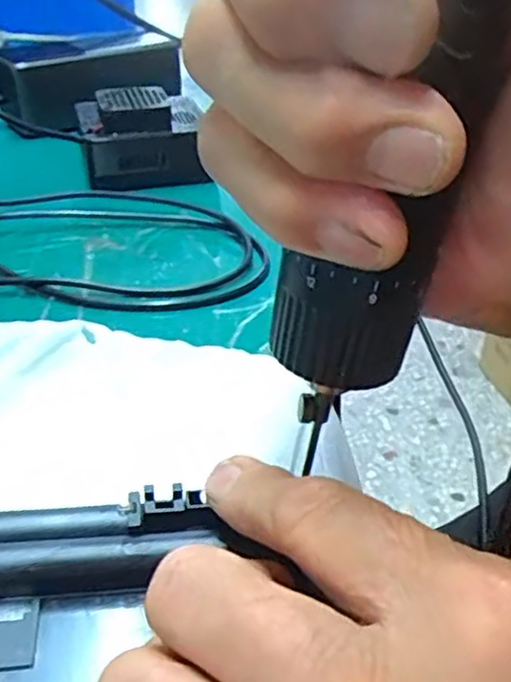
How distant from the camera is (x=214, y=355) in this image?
0.25m

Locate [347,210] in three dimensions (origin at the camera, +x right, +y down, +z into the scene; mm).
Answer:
(17, -24, 131)

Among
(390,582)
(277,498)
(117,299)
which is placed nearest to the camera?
(390,582)

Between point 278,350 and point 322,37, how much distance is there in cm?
7.1

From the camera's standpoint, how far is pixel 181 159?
1.354ft

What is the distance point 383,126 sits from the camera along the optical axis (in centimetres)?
12.1

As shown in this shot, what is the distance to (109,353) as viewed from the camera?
252mm

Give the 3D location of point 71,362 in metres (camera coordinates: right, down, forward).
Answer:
(-0.065, 0.008, 0.246)

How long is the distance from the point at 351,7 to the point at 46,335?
0.17 meters

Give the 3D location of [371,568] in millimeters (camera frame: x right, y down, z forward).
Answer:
(22, 42, 129)

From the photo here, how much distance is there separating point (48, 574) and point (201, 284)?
0.551 feet

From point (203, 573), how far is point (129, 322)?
189 millimetres

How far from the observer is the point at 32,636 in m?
0.17

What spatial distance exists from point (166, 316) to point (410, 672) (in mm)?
218

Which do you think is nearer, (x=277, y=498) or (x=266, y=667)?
(x=266, y=667)

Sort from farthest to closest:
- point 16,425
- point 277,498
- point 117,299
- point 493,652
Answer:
point 117,299 → point 16,425 → point 277,498 → point 493,652

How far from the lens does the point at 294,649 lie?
0.12 metres

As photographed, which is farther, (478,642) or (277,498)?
(277,498)

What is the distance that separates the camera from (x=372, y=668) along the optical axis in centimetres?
11.2

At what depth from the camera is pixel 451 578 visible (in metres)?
0.12

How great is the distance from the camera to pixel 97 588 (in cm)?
18.3

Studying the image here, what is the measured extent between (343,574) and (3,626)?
0.307ft
